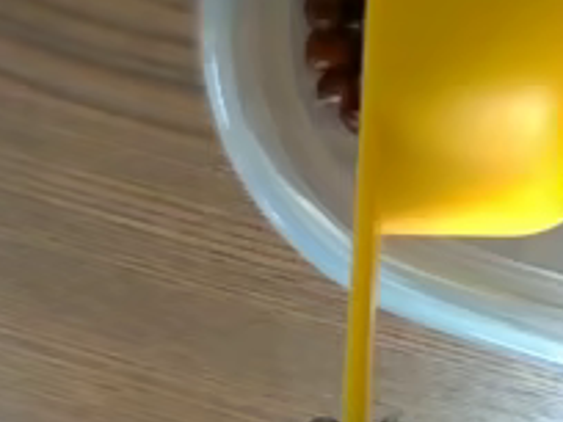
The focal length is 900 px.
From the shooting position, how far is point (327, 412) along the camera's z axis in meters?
0.23

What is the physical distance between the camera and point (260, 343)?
8.90 inches

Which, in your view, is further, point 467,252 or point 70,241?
point 70,241

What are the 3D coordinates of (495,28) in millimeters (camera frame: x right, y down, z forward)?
(23, -20, 95)

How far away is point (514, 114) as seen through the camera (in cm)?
9.7

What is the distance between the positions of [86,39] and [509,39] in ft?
0.42

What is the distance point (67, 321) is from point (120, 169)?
4.8 cm

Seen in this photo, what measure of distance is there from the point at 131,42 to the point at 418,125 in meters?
0.12

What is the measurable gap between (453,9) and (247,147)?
0.11 meters

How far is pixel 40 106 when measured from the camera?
0.21 m

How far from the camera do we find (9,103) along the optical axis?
0.699 ft

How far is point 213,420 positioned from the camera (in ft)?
0.79

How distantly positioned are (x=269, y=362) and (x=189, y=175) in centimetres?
5.3

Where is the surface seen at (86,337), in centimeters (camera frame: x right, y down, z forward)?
(-4.9, 3.2, 23.9)

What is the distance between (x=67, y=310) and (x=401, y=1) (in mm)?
163

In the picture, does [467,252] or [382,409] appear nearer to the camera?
[467,252]

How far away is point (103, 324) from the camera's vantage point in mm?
235

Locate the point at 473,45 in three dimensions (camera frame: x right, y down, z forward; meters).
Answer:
(0.021, -0.018, 0.095)

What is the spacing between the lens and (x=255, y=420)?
9.34 inches

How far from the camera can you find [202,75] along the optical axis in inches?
7.79
